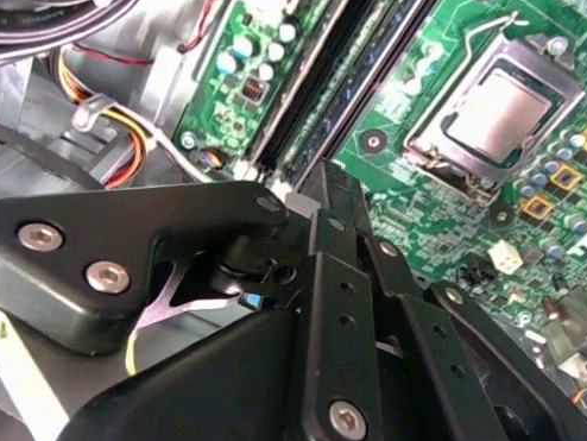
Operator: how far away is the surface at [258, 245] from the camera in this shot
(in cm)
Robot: ~11.0 cm
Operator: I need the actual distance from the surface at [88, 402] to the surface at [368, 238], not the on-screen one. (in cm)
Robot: ~8.7 cm
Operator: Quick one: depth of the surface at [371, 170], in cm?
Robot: ~22.3 cm
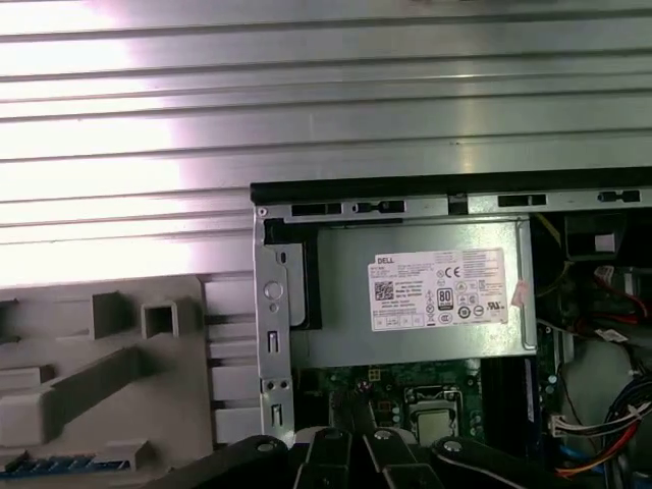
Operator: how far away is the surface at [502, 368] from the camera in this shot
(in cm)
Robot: ~36.3 cm
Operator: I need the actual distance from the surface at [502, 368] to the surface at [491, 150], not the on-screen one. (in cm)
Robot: ~20.5 cm
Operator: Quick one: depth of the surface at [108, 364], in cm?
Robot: ~32.1 cm
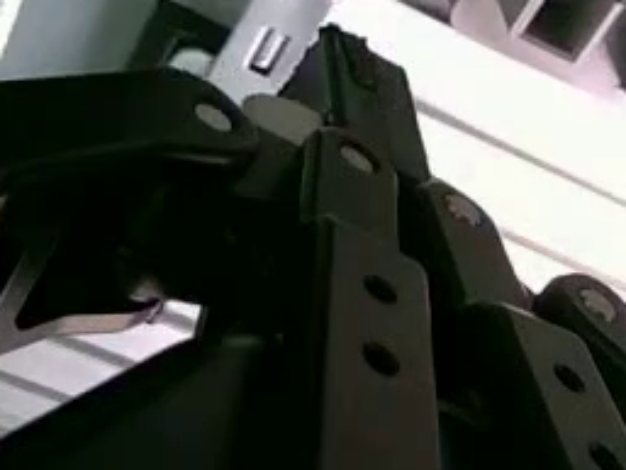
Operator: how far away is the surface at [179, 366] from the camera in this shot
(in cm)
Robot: ~8.5 cm
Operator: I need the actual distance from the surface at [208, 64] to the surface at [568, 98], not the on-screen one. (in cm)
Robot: ~23.3 cm
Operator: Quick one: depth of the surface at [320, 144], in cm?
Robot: ~12.1 cm
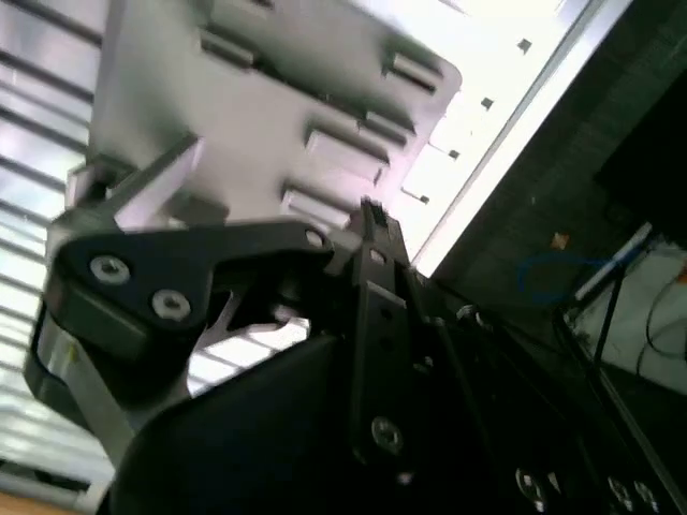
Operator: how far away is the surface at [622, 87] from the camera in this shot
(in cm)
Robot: ~101.7 cm
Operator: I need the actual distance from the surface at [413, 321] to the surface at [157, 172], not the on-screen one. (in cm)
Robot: ~19.0 cm
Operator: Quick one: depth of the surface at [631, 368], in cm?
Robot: ~131.8 cm
